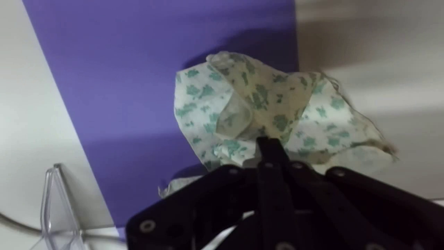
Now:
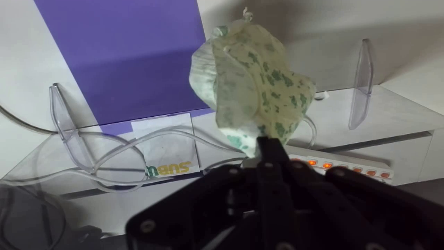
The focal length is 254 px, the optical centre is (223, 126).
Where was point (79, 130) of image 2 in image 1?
[84, 232]
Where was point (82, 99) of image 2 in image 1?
[95, 187]
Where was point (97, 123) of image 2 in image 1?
[112, 223]
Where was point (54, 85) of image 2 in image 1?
[56, 167]
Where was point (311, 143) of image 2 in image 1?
out of view
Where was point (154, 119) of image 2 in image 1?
hidden
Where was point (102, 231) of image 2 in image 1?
out of view
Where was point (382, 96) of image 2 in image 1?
out of view
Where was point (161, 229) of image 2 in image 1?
on the gripper
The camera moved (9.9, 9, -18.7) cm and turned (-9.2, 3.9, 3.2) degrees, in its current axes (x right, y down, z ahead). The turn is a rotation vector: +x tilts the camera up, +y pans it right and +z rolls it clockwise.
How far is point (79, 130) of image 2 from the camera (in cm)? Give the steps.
Same point in image 1: (84, 232)
Lens distortion: small
Without the rotation = (84, 232) rotated by (9.2, -3.9, -3.2) degrees = (74, 198)
Shift in y = 198 - 130 = 68 px
Pixels from centre = 198 - 126 = 72 px
Depth = (focal length * move down - pixels from centre * move ahead) / shift = (254 * 9 - 72 * (-18.7)) / 68 = (2286 - (-1346.4)) / 68 = 3632.4 / 68 = 53.4 cm
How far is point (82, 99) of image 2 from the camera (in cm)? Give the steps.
Same point in image 1: (95, 187)
Lens distortion: small
Without the rotation = (95, 187) rotated by (9.2, -3.9, -3.2) degrees = (79, 154)
Shift in y = 154 - 99 = 55 px
Pixels from centre = 154 - 126 = 28 px
Depth = (focal length * move down - pixels from centre * move ahead) / shift = (254 * 9 - 28 * (-18.7)) / 55 = (2286 - (-523.6)) / 55 = 2809.6 / 55 = 51.1 cm
